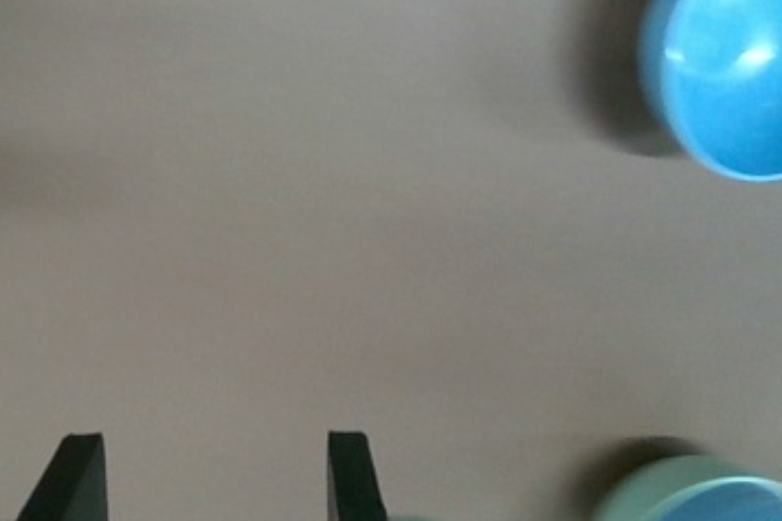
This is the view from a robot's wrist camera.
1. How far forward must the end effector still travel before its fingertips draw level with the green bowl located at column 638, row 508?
30.7 centimetres.
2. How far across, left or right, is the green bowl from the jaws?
Right by 22.1 centimetres.
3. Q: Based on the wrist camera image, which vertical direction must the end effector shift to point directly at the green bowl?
Down.
